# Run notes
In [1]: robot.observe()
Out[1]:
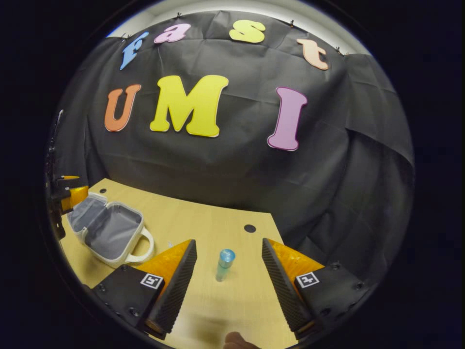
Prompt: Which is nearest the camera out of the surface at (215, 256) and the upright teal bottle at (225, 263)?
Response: The upright teal bottle at (225, 263), by the look of it.

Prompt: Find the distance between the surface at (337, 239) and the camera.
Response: About 31.4 in.

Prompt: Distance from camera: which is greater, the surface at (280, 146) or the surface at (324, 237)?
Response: That would be the surface at (324, 237).

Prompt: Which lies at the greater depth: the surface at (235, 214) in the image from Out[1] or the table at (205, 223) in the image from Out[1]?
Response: The farther one is the surface at (235, 214) in the image from Out[1].

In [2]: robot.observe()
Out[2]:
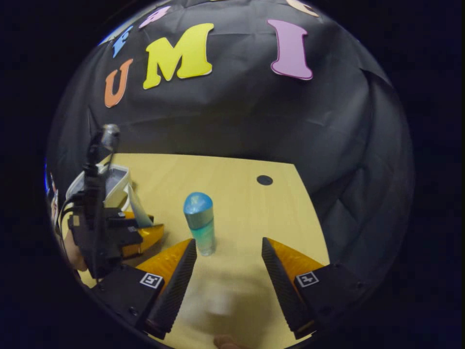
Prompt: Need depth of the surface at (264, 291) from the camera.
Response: Around 8.3 in.

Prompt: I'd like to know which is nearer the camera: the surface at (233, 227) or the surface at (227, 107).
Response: Going with the surface at (233, 227).

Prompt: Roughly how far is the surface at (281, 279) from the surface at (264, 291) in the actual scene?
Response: Roughly 8.6 in in a straight line.

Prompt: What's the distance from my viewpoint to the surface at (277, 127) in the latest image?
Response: About 23.4 in.

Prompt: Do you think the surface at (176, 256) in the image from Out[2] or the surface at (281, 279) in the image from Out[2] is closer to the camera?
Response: the surface at (281, 279) in the image from Out[2]

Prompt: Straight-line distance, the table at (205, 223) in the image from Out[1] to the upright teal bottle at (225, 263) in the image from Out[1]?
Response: 13.4 in

